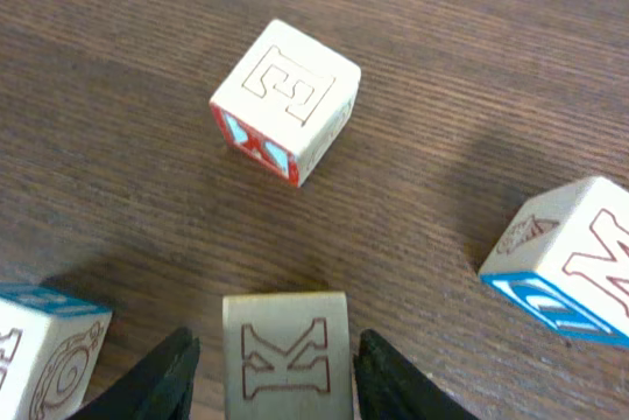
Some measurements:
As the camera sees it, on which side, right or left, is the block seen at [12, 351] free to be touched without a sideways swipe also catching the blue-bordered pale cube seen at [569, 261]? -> left
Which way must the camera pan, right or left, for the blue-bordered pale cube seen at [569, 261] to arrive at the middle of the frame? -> right
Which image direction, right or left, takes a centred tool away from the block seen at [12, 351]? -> right
